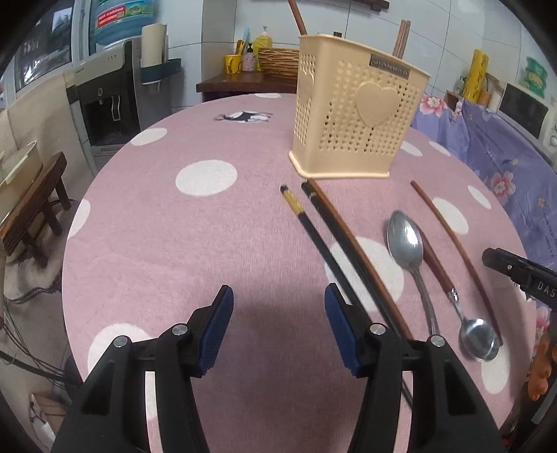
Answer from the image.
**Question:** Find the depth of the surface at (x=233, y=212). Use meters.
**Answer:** Its depth is about 0.188m.

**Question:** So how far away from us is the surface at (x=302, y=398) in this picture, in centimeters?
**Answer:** Roughly 9.7cm.

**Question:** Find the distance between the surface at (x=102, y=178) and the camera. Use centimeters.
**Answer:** The camera is 21.4cm from the surface at (x=102, y=178).

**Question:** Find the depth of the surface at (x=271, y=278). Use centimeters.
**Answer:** Depth: 15.0cm.

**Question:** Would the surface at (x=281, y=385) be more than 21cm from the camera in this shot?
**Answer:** No

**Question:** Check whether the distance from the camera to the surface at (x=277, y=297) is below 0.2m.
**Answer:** Yes

